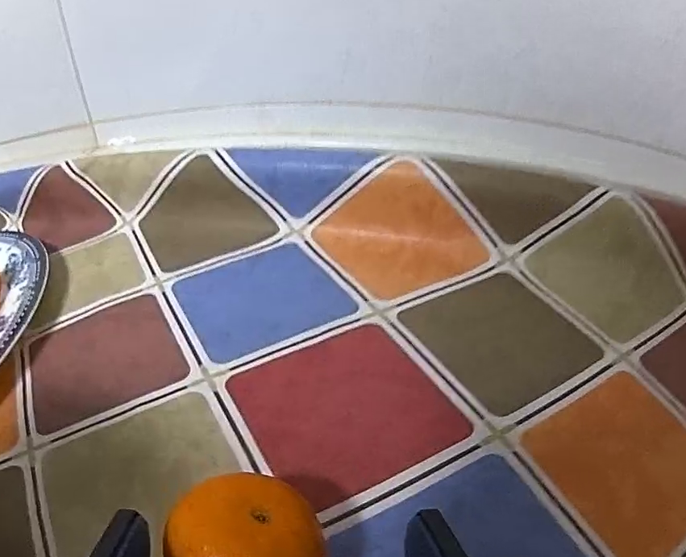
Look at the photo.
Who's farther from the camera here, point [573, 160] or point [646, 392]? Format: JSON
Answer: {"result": "point [573, 160]"}
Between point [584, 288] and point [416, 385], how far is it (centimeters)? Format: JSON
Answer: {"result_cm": 10.7}
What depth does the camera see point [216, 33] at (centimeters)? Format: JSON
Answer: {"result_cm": 24.8}
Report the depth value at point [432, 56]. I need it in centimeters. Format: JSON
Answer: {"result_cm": 23.8}
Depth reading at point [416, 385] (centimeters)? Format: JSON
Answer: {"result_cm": 17.8}
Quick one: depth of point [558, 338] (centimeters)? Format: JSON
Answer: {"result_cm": 19.9}
